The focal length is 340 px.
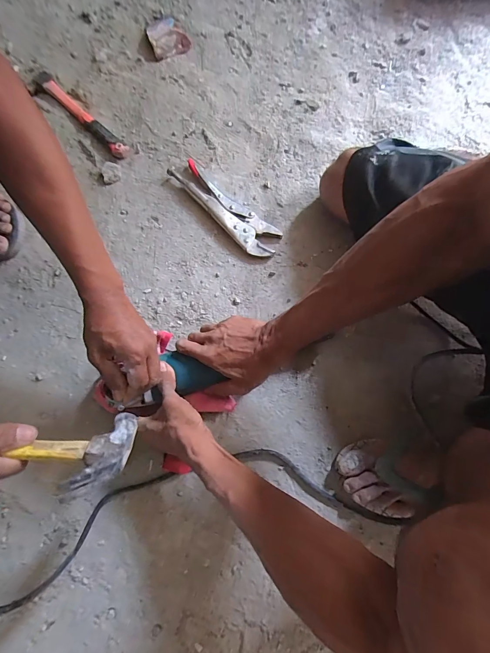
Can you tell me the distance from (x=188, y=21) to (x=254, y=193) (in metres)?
0.42

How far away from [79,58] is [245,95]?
1.120 feet

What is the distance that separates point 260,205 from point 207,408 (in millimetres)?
351

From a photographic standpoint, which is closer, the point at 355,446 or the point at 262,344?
the point at 262,344

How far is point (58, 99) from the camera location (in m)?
0.63

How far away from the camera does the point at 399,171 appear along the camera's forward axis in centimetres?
42.9

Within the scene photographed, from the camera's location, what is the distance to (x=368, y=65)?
0.65 m

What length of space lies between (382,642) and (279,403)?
27.6 cm

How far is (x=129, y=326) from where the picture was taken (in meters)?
0.38

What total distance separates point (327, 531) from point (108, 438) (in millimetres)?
232

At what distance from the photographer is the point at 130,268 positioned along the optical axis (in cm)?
55.5

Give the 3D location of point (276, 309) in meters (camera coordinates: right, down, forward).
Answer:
(0.049, -0.026, 0.518)

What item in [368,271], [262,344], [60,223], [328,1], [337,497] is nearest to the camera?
[368,271]

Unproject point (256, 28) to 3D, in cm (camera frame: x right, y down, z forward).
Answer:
(2.3, -60.7, 68.3)

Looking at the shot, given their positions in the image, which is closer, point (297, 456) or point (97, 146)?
point (297, 456)

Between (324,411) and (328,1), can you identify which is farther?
(328,1)

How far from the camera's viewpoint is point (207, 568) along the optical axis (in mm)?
438

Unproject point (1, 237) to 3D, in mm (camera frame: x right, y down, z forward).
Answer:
(-403, -148, 554)

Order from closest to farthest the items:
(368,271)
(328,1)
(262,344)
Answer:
1. (368,271)
2. (262,344)
3. (328,1)

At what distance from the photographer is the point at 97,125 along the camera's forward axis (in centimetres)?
60.8

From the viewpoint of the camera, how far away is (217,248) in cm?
55.7

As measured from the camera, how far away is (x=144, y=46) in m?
0.67

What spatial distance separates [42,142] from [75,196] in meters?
0.05
